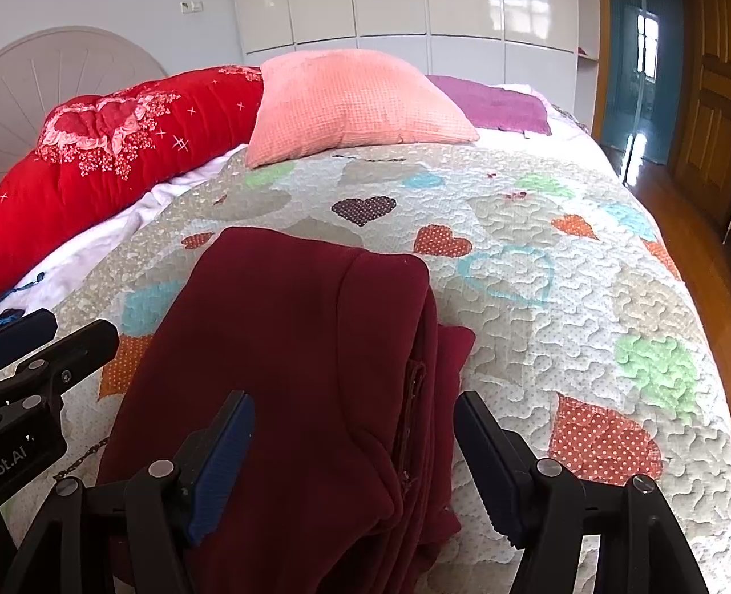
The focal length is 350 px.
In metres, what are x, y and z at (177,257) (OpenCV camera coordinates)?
(-0.228, -0.050, 0.382)

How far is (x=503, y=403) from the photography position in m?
0.214

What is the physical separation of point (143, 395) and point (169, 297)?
7.16 inches

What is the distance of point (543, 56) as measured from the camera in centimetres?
143.2

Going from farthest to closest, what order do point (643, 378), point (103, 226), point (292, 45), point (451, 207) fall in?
point (292, 45), point (103, 226), point (451, 207), point (643, 378)

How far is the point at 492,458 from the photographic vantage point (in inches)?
3.15

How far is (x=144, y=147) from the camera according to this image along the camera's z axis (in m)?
0.504

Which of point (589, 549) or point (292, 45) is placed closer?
point (589, 549)

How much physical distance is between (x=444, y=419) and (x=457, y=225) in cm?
25.5

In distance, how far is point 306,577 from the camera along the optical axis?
0.319ft

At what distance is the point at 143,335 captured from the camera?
280 millimetres

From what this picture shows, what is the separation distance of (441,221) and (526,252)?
103 millimetres

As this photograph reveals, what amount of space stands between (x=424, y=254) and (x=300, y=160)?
334 mm

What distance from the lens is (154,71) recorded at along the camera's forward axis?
1311mm

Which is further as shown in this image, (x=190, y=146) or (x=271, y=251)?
(x=190, y=146)

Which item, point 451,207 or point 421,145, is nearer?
point 451,207

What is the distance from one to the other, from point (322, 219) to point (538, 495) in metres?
0.387

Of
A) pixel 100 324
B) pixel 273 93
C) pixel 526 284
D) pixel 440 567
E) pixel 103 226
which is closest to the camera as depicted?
pixel 100 324

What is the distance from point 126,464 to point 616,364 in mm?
331

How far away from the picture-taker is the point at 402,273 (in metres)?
0.212

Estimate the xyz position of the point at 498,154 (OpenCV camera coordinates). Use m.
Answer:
(0.233, -0.247, 0.547)

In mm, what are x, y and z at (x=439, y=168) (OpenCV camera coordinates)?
(114, -194, 502)

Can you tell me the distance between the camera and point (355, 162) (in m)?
0.525
